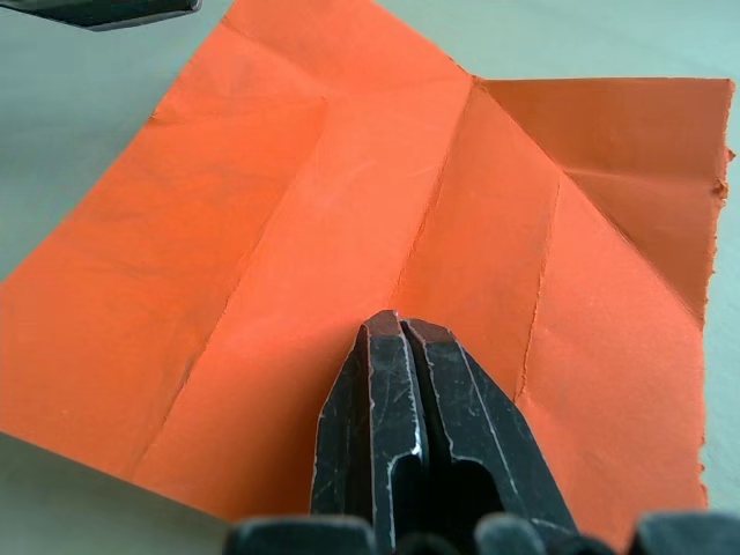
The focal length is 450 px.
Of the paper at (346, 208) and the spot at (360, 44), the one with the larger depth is the spot at (360, 44).
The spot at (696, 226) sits 0.118 metres from the camera.
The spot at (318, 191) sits 0.120 metres from the camera.
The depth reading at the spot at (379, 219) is 0.122 metres.
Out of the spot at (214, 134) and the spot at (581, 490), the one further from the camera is the spot at (214, 134).
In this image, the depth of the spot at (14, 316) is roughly 0.095 metres.
